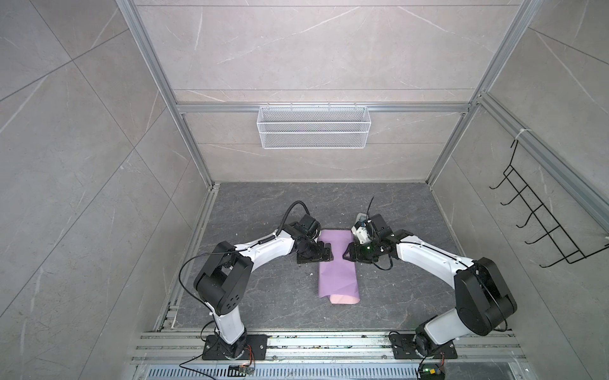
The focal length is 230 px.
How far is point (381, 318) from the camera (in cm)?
81.4
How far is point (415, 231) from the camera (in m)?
1.05
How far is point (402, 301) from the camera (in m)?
0.85
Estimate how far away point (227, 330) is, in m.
0.59
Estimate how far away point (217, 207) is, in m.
1.13
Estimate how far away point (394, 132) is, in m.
1.04
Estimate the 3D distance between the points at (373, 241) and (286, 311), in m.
0.40
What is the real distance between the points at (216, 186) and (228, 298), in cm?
88.7
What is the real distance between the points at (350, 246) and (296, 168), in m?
0.55
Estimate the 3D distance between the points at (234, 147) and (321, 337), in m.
0.88
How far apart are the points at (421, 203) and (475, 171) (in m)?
0.27
